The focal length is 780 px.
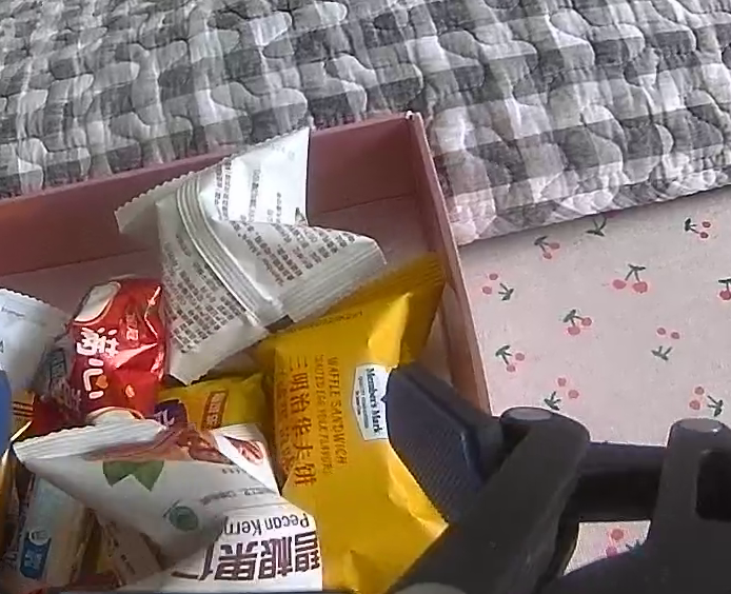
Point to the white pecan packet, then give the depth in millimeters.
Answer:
[205,518], 173 millimeters

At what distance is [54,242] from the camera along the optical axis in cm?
30.5

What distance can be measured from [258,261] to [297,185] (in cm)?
3.3

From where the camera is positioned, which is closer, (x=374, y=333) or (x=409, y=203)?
(x=374, y=333)

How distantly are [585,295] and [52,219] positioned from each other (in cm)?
21.5

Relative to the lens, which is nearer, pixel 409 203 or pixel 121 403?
pixel 121 403

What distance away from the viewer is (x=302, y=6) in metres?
0.337

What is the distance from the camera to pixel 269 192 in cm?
24.7

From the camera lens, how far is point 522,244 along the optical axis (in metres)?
0.325

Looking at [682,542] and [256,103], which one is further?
[256,103]

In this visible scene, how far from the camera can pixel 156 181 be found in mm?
291

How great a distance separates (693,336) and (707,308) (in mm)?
15

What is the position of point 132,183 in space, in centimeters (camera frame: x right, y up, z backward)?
(-8.9, 4.3, -29.0)

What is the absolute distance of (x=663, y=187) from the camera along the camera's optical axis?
1.024 ft

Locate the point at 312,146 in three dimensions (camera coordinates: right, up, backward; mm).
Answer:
(-19, 55, -287)

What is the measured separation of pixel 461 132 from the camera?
0.312 m

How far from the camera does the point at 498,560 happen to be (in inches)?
2.73

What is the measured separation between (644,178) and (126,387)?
0.219m
